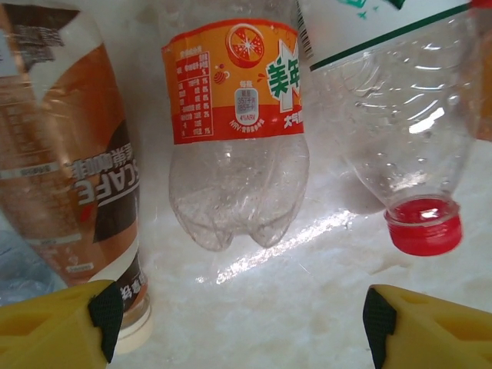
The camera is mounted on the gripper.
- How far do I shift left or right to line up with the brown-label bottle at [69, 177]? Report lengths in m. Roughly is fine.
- It comes to 0.07 metres to the left.
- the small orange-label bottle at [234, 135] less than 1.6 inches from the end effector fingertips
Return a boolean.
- False
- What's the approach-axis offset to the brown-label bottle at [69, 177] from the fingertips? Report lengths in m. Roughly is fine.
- Looks like 0.03 metres.
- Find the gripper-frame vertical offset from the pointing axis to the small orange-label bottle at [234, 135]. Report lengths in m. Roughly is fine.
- Shift 0.04 metres up.
